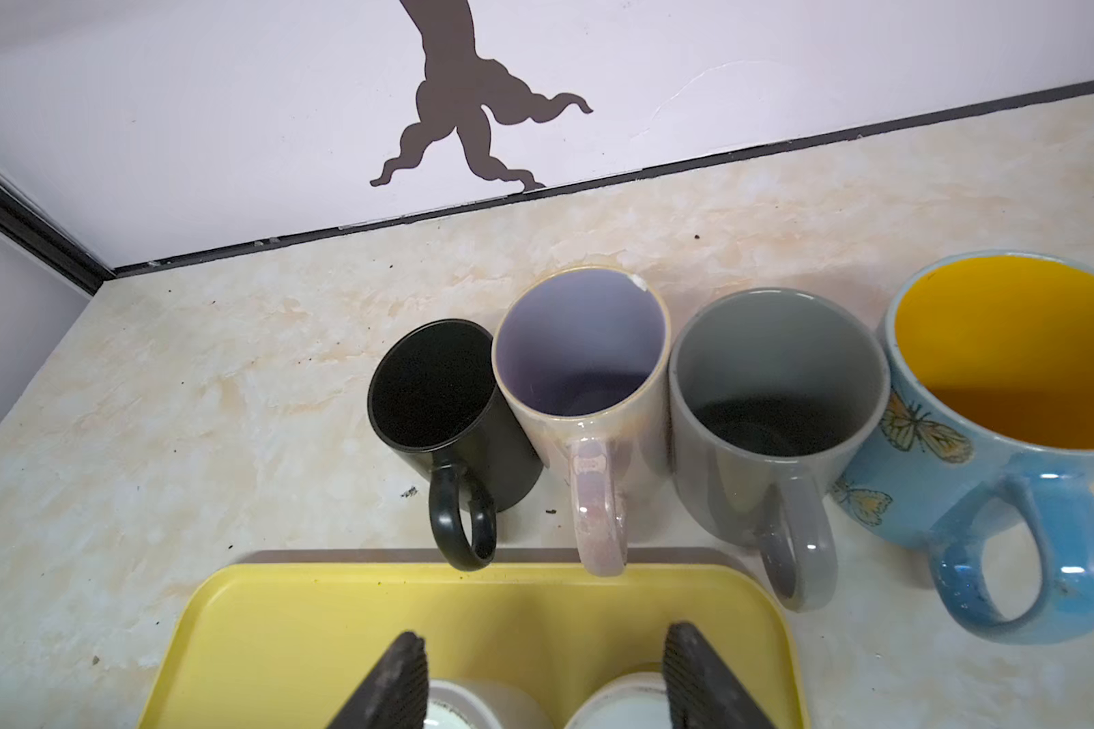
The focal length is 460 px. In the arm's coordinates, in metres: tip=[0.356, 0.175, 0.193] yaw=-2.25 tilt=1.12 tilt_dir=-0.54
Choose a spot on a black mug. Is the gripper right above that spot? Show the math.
Black mug: pixel (437, 407)
Where the gripper would land: (600, 686)
Error right in the image ≈ -0.105 m
Error up in the image ≈ 0.157 m
Image right, in the arm's axes = (cos(yaw), sin(yaw)) = (cos(-2.25), sin(-2.25)) = (-0.628, -0.778)
Image up, in the arm's axes = (-sin(yaw), cos(yaw)) = (0.778, -0.628)
Move = error right × image right + error up × image up = -0.105 × (-0.628, -0.778) + 0.157 × (0.778, -0.628) = (0.188, -0.017) m
Goal = tip + move = (0.356, 0.175) + (0.188, -0.017) = (0.544, 0.158) m
Distance to move = √(0.188² + (-0.017)²) = 0.189 m
Lined up (within 0.02 m)? 0.189 ≥ 0.02, so no
